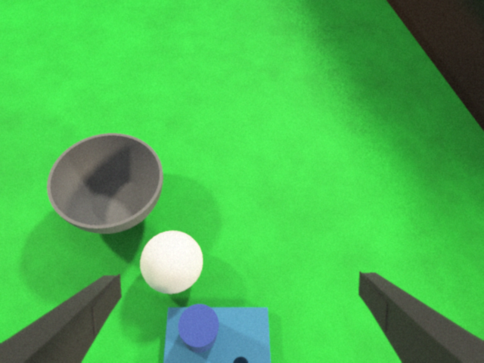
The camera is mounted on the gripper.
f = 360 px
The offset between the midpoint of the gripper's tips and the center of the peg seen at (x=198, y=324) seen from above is 2.1 centimeters.
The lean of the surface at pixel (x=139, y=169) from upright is 34°.
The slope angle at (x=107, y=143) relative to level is 80°.
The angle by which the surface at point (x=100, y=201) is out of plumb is 90°.
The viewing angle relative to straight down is 31°.
